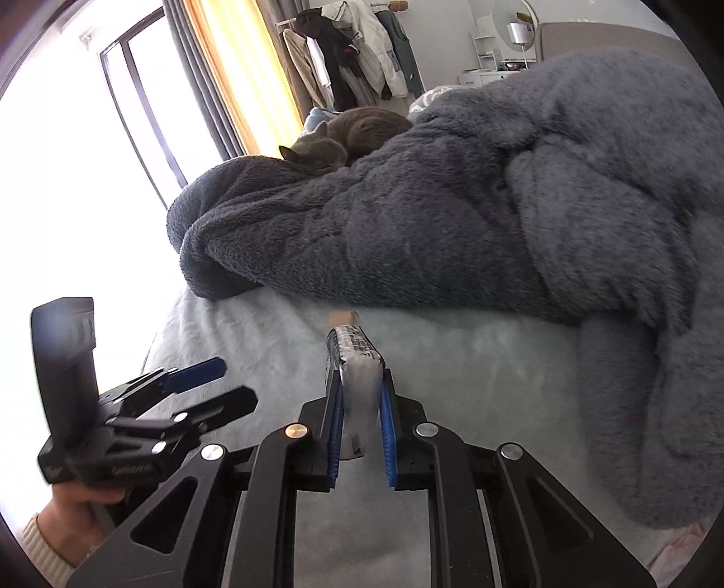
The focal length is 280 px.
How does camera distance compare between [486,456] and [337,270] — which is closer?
[486,456]

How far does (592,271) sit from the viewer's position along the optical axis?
9.5cm

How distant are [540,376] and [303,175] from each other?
0.42m

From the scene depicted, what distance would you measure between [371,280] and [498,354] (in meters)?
0.13

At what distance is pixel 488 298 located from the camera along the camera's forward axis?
0.21m

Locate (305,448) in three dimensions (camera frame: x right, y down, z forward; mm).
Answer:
(-16, 42, 72)

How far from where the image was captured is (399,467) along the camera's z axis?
6.5 cm

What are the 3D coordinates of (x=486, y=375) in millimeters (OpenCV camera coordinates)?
(90, 50, 181)

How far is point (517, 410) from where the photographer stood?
15.2 centimetres

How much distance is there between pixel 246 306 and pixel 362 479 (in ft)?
0.88

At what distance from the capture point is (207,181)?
350 millimetres

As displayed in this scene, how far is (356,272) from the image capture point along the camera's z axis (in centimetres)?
25.2

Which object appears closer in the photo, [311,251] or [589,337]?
[589,337]

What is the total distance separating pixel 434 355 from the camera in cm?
20.8

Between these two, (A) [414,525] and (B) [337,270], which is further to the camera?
(B) [337,270]

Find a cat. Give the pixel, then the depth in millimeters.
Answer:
(349, 136), 450 millimeters

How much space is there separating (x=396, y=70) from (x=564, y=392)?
2.01 meters

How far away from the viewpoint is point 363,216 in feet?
0.86
